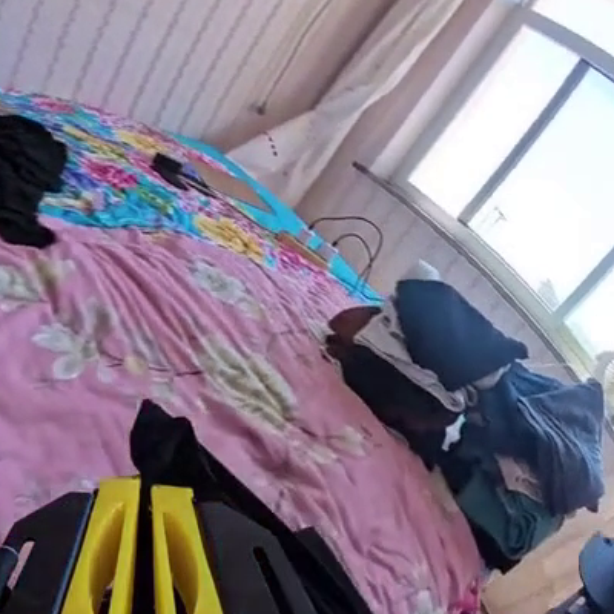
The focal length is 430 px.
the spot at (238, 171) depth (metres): 2.086
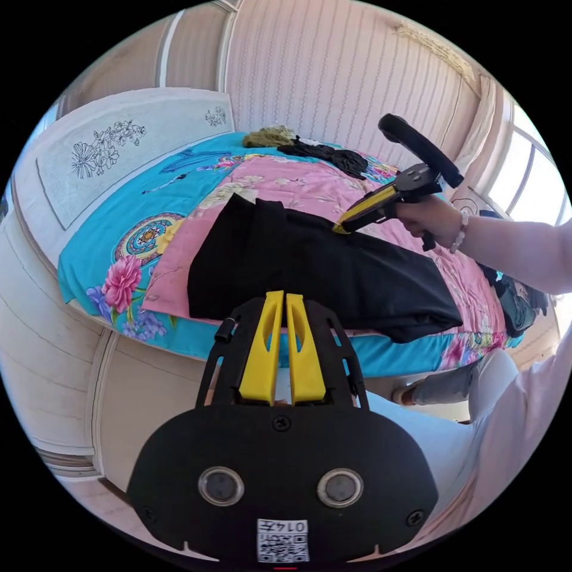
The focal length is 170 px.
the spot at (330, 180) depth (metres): 0.579
